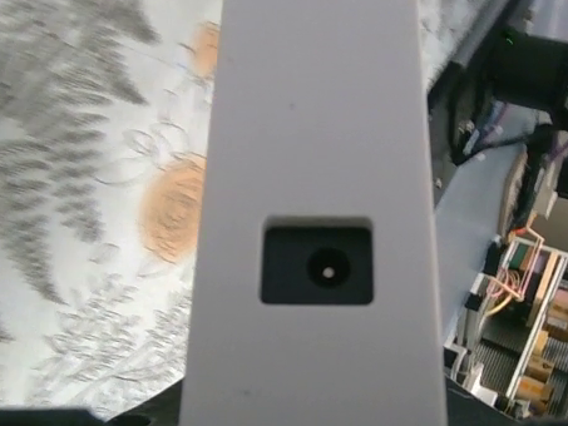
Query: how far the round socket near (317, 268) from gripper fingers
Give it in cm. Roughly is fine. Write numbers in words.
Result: eight centimetres
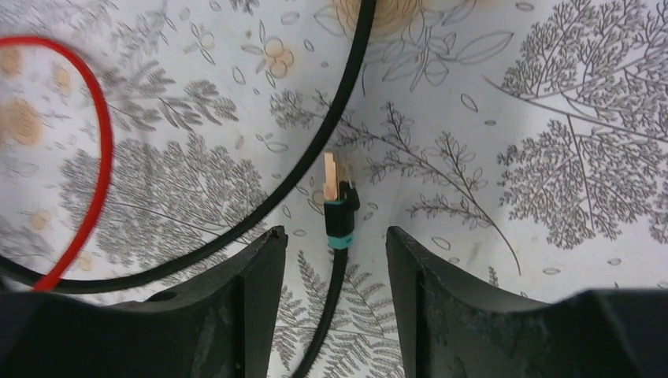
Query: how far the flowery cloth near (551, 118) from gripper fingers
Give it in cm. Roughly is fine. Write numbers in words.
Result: ten centimetres
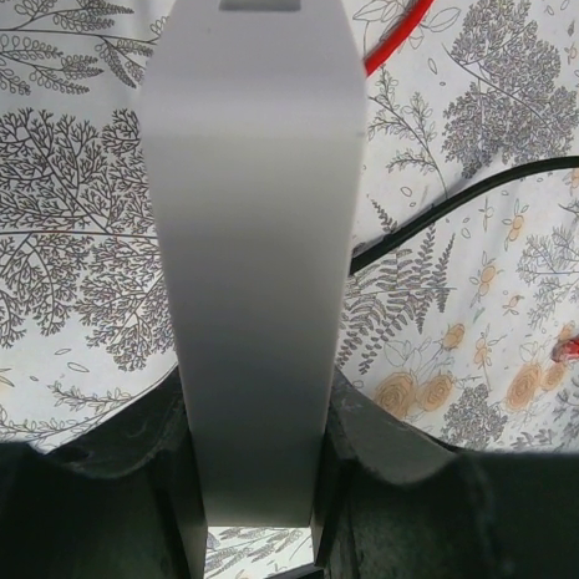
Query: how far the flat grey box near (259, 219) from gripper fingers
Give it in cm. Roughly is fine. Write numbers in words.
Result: nine centimetres
